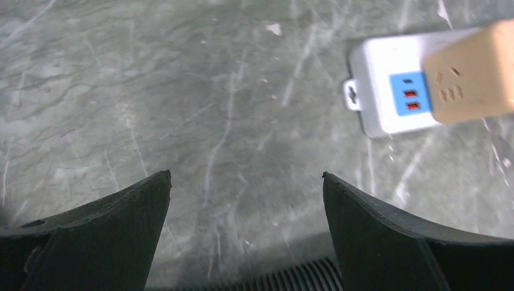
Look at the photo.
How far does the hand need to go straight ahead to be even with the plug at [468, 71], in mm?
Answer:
72 millimeters from the fingertips.
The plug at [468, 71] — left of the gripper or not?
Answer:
No.
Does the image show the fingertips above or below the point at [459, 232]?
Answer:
In the image, the fingertips are above the point at [459, 232].
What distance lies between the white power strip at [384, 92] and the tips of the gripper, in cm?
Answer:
13.5 centimeters away.
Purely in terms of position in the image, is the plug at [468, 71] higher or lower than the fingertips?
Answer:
The plug at [468, 71] is higher in the image.
